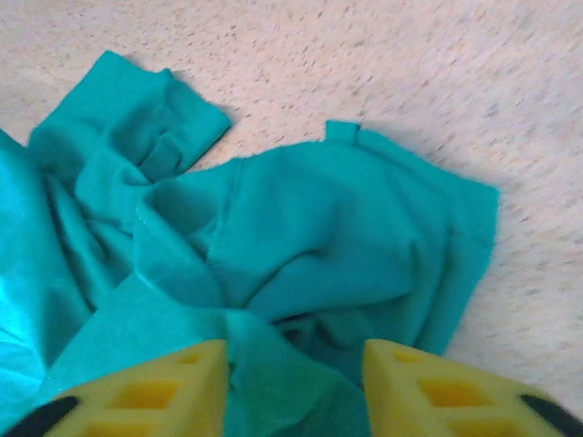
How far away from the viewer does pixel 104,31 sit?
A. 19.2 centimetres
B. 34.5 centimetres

B

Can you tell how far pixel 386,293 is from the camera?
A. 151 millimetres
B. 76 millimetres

A

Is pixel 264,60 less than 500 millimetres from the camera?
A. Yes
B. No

A

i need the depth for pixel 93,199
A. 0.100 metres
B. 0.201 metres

B

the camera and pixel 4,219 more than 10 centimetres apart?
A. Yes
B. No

A

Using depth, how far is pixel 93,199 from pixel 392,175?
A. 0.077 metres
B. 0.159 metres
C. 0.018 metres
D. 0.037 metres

B

